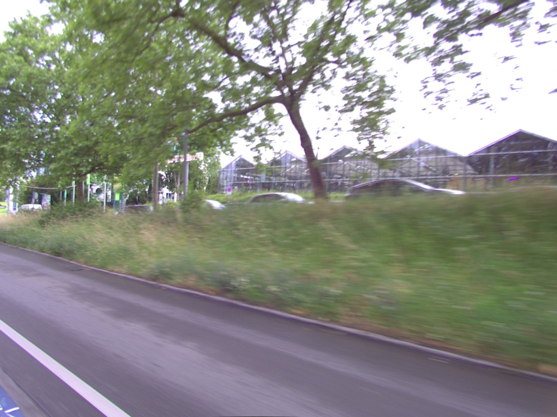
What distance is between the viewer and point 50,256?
12624 mm

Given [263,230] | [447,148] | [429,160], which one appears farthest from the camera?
[429,160]

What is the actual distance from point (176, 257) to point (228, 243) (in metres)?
1.49

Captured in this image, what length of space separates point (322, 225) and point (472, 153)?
20.2 meters

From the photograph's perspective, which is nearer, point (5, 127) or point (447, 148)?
point (5, 127)

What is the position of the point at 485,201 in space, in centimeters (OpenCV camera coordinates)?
(450, -15, 785)

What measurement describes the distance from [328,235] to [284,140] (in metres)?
8.03

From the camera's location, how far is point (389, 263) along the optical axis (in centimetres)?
629

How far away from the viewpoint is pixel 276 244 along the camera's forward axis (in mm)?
8922

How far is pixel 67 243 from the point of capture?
12.6m

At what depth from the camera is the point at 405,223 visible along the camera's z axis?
7879 mm

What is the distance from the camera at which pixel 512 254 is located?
6182 mm

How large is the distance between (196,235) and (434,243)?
7019 mm

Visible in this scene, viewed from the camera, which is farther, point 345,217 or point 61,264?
point 61,264

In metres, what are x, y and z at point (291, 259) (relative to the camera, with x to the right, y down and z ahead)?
(0.30, 1.14, 8.02)

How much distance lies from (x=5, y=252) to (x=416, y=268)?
52.5 feet

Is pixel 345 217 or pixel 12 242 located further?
pixel 12 242

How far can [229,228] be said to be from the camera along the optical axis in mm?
10619

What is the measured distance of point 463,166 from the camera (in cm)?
3112

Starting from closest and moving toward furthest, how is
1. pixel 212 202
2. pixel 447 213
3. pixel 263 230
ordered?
1. pixel 447 213
2. pixel 263 230
3. pixel 212 202

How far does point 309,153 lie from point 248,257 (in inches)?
198

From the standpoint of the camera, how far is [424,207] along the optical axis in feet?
27.4

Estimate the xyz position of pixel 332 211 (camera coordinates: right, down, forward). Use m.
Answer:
(1.48, 0.07, 9.74)
